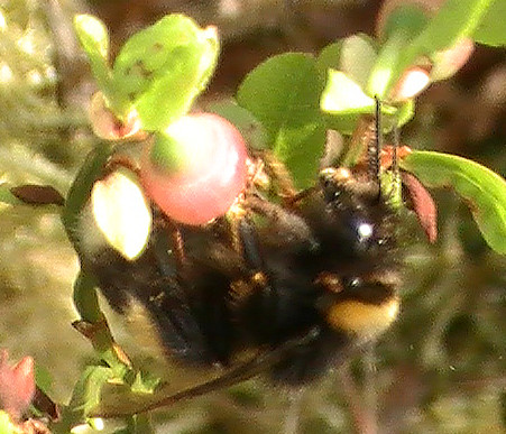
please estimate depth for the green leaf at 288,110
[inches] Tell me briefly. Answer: It's 4.1 in away.
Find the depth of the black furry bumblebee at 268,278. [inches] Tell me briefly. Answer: Depth: 4.0 in.
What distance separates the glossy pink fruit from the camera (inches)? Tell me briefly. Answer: Its depth is about 3.5 in.
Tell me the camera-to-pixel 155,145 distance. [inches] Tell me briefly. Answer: Somewhere near 3.5 in.
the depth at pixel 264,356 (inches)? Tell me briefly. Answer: Roughly 3.9 in.
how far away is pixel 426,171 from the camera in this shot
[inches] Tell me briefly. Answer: It's 4.0 in away.
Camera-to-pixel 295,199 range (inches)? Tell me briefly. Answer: Roughly 4.0 in from the viewpoint.
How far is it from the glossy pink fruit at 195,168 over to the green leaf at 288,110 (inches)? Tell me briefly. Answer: Around 0.7 in.
